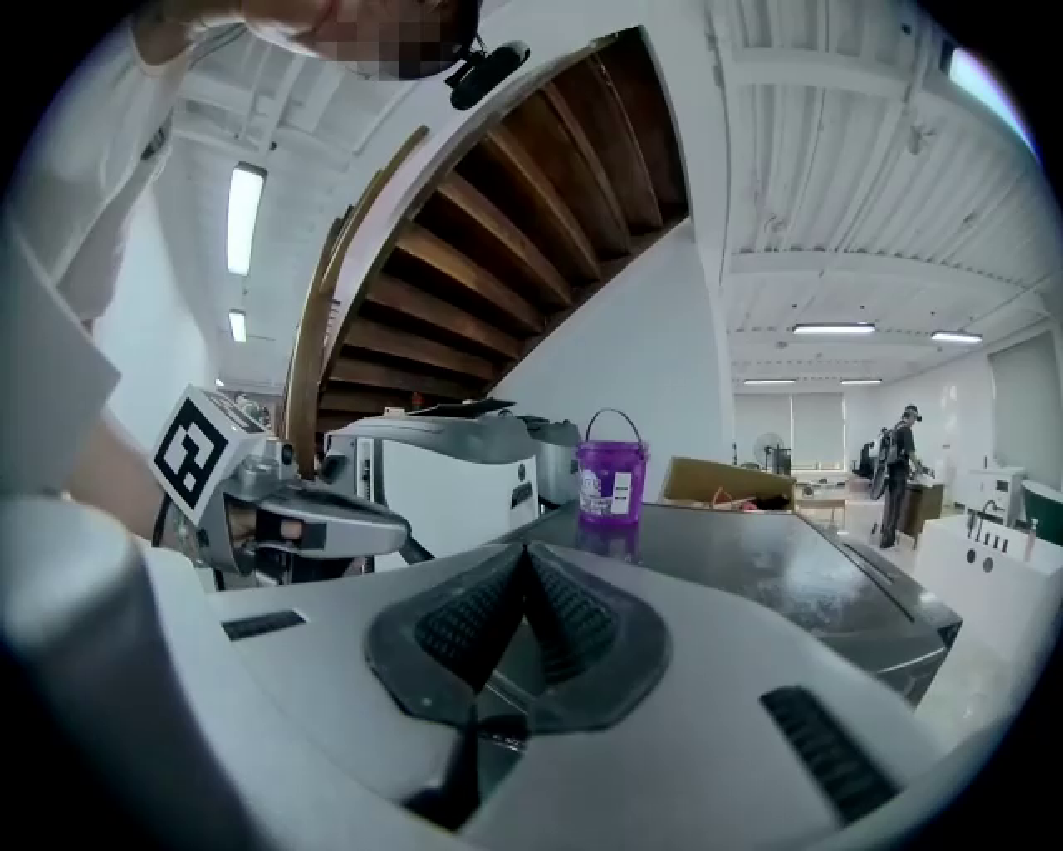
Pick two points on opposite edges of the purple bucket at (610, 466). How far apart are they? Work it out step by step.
Real size ~ 13.8 cm
Edges: (578, 467), (645, 467)
Size in pixels = 645 - 578 = 67 px
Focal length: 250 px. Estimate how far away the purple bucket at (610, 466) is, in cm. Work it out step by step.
Depth = focal length * real size / size in pixels = 250 * 13.8 / 67 = 51.5 cm
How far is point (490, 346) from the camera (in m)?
1.664
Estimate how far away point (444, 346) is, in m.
1.584
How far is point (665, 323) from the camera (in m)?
1.451
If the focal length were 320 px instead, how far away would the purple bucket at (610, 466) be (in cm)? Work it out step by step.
Depth = focal length * real size / size in pixels = 320 * 13.8 / 67 = 65.9 cm
